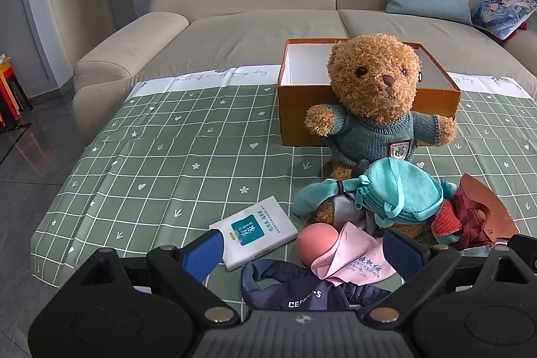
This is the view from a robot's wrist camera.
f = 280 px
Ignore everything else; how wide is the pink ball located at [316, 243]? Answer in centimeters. 5.0
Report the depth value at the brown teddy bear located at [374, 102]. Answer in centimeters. 31.0
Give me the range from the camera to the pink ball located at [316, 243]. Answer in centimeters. 29.7
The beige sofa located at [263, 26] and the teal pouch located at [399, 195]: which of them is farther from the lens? beige sofa
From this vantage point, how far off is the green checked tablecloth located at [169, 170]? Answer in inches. 17.6
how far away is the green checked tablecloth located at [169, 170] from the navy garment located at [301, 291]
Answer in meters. 0.308
